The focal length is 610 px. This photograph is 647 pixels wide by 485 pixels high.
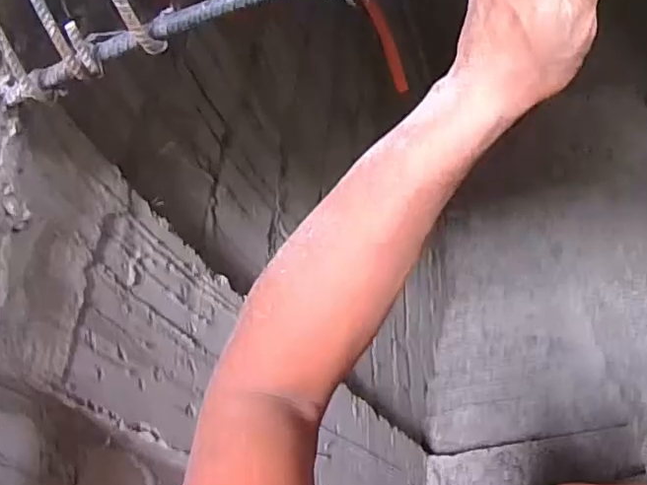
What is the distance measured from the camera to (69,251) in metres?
0.636

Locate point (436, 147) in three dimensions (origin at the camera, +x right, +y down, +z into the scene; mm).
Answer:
(65, -55, 345)

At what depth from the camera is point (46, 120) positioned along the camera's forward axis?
605 millimetres

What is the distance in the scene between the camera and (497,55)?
0.325 m

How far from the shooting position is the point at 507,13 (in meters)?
0.316

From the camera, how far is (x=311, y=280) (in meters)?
0.359

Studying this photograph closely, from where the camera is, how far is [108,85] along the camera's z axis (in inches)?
31.34

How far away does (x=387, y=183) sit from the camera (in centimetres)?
35.4

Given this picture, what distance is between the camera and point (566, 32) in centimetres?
30.7

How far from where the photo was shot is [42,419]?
604 mm
